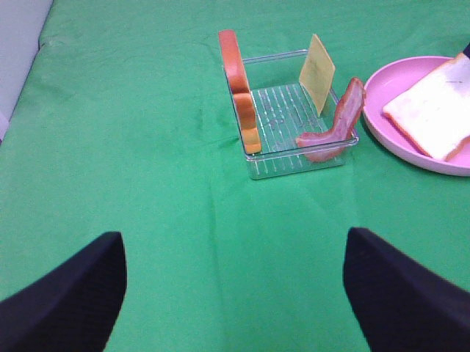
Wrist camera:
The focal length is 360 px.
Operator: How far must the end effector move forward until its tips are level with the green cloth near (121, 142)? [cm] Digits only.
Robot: 38.2
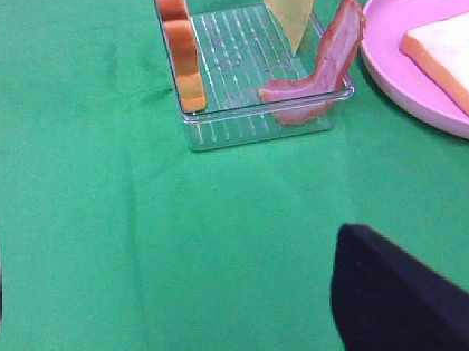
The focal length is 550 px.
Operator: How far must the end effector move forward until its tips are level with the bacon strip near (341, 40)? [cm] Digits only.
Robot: 31.7
